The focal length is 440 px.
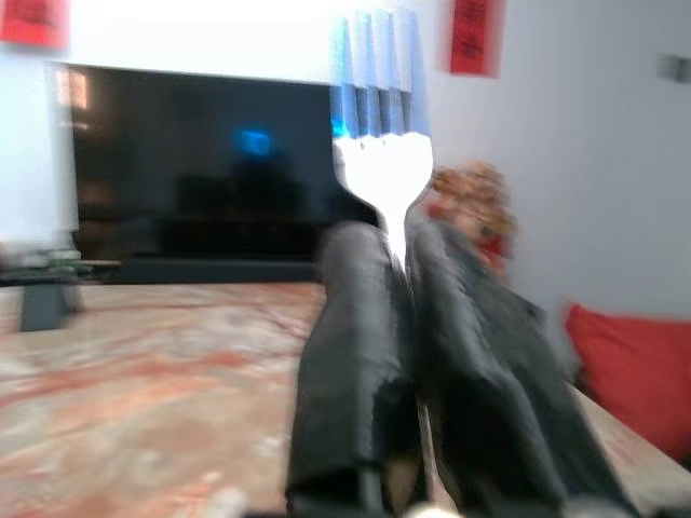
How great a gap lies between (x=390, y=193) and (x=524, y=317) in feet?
0.163

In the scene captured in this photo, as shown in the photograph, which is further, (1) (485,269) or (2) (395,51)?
(2) (395,51)

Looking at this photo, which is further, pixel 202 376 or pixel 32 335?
pixel 32 335

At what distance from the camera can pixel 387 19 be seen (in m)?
0.126

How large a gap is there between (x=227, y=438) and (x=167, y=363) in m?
0.180

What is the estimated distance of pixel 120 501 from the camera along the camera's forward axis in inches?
12.30

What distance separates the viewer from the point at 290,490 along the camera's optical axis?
0.060m

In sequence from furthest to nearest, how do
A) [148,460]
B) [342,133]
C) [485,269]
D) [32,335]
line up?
[32,335] > [148,460] > [342,133] > [485,269]

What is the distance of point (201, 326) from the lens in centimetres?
65.5

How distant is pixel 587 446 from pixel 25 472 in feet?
1.396

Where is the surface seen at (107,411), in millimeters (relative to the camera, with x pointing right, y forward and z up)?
(-236, 421, -156)

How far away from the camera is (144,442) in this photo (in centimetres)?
37.6

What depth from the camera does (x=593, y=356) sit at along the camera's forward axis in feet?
2.900

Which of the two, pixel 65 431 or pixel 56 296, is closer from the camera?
pixel 65 431

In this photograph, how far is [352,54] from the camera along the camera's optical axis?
12.4 centimetres

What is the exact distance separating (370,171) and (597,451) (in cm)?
7.8

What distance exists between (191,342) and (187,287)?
1.000 feet

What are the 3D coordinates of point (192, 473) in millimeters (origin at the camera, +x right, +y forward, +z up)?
(-123, 342, -176)

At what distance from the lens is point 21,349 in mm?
550

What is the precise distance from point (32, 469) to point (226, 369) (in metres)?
0.207

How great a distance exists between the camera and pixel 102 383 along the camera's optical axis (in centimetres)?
47.4

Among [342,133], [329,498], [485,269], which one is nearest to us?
[329,498]

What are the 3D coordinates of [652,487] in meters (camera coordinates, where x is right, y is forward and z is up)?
(0.260, 0.362, -0.198)
